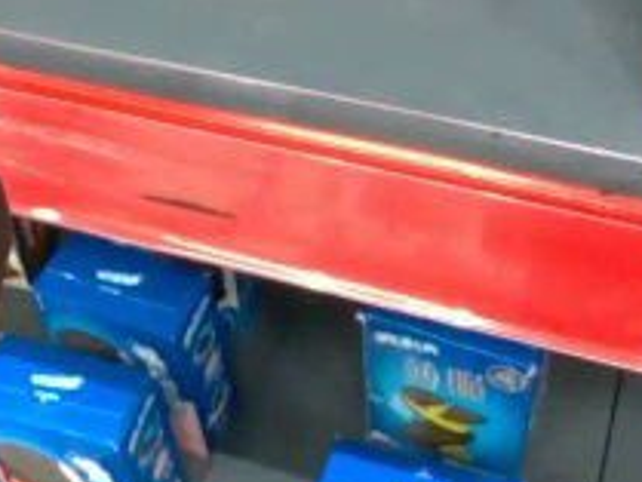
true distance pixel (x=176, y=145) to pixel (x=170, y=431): 33.2 centimeters.
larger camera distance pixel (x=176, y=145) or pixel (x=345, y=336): Pixel (x=345, y=336).
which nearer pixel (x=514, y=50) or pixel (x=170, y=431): Pixel (x=514, y=50).
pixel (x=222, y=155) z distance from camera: 24.8 centimeters.
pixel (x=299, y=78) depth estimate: 25.1 centimeters.
